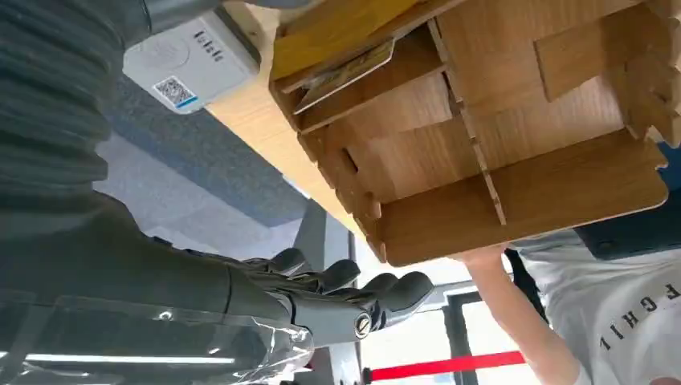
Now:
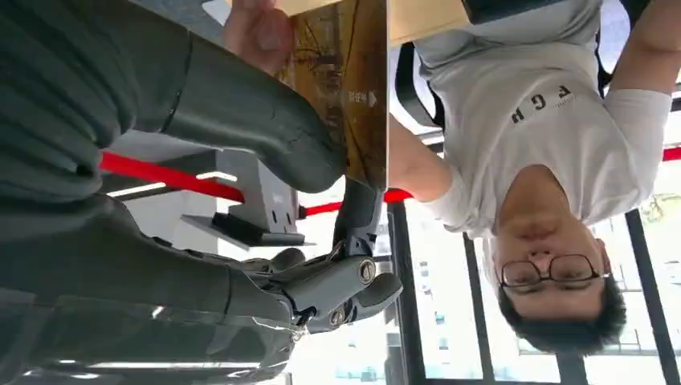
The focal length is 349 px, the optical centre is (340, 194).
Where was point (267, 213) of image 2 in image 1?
[335, 383]
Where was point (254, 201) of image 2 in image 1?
[322, 370]
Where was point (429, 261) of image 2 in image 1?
out of view
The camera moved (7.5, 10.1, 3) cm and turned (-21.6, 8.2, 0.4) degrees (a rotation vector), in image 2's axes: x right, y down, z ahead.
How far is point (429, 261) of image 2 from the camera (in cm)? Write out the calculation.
Same point in image 1: out of view, so can't triangulate
Depth ≈ 355.8 cm
